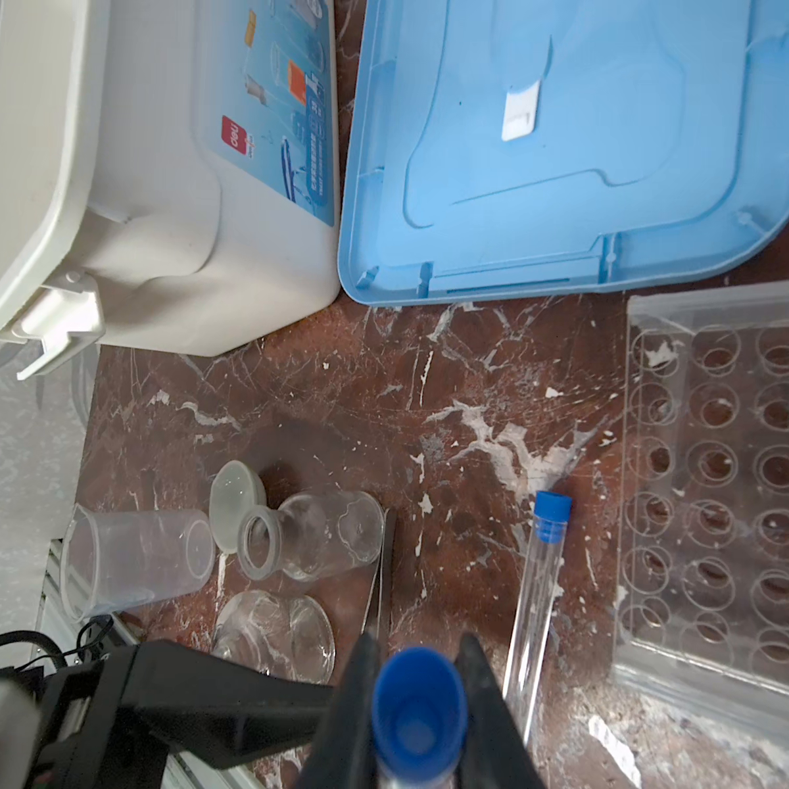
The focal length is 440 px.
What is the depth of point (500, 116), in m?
0.25
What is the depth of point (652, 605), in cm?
18.4
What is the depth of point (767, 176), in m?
0.17
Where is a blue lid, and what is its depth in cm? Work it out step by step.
Position in the image: (421, 699)
Edge pixels: (372, 715), (467, 715)
Size in pixels = 467 - 372 = 95 px
Real size ≈ 1.5 cm
Distance = focal length × real size / size in pixels = 440 × 1.5 / 95 = 6.9 cm
